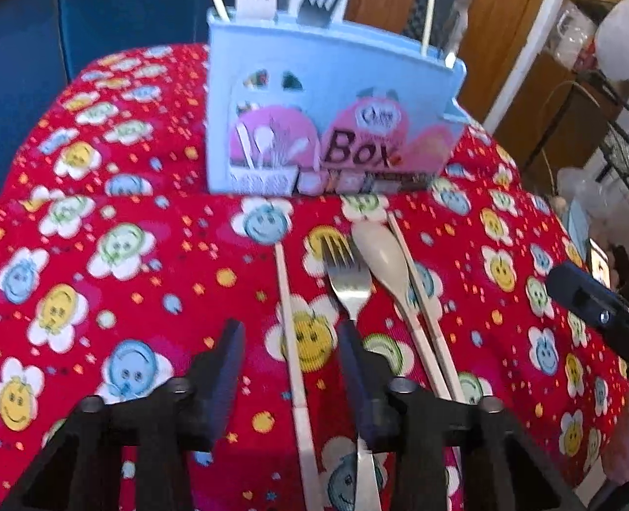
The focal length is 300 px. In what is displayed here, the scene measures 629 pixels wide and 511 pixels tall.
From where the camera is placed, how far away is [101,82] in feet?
0.800

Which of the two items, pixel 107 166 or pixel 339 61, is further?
pixel 107 166

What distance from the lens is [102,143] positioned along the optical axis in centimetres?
18.9

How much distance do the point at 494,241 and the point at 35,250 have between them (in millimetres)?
335

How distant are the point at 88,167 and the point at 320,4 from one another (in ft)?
0.674

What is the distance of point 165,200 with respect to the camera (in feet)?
0.568

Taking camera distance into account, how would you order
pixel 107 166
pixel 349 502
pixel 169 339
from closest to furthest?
pixel 349 502
pixel 169 339
pixel 107 166

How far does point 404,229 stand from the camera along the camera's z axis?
0.200 meters

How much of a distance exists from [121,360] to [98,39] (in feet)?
2.304

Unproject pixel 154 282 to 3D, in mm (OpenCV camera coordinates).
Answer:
(-81, 14, 139)

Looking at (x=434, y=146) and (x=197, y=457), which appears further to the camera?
(x=434, y=146)

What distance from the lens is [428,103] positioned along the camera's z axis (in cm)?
16.6

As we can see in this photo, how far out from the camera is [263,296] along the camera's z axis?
0.495 feet

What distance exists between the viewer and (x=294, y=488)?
10.1 centimetres

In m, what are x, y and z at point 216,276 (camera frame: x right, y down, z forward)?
(-0.050, 0.011, 0.151)

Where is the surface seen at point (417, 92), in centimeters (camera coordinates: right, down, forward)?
(6.4, -9.8, 15.7)

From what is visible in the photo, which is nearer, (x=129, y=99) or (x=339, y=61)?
(x=339, y=61)

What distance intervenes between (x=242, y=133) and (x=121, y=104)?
0.183 metres

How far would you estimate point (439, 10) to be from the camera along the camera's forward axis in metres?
0.174

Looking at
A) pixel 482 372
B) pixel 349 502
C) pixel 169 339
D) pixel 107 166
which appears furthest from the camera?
pixel 107 166

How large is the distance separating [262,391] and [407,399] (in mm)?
76

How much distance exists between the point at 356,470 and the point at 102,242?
7.07 inches

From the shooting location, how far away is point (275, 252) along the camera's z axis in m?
0.167
